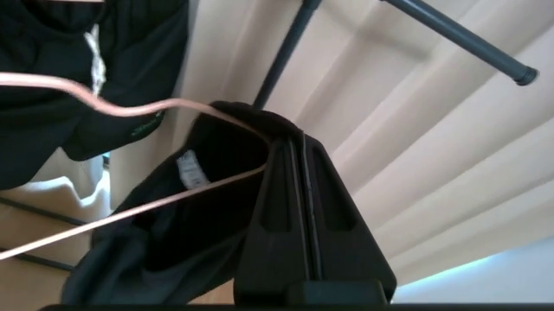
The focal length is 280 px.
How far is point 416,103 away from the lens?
651mm

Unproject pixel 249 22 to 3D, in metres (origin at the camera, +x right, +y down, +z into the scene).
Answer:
(-0.059, -0.290, 0.610)

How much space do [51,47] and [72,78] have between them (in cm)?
6.3

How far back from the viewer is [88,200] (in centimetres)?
116.5

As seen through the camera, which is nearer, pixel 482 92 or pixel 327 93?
pixel 482 92

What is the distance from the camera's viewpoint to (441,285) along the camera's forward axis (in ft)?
3.769

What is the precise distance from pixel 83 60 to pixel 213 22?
0.246 meters

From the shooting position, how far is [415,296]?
4.044 feet

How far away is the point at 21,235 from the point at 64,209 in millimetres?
149

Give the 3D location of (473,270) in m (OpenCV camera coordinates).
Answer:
(0.735, 0.427, 1.050)

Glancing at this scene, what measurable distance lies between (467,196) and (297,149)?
0.913 m

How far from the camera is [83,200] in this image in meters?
1.157

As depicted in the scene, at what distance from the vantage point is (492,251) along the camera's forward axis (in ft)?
3.304

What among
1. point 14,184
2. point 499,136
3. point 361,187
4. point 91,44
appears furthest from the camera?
point 361,187

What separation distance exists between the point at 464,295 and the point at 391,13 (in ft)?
3.456

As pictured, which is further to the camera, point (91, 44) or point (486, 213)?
point (486, 213)

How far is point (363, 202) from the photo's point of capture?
91.9 cm

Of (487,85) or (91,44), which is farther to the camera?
(487,85)

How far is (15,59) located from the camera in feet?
1.254

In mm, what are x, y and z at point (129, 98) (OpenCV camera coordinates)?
(-307, -122, 585)

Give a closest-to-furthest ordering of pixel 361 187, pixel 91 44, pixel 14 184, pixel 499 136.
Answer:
pixel 91 44 < pixel 14 184 < pixel 499 136 < pixel 361 187

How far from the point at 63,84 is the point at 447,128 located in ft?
2.518

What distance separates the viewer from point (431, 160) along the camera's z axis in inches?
29.43
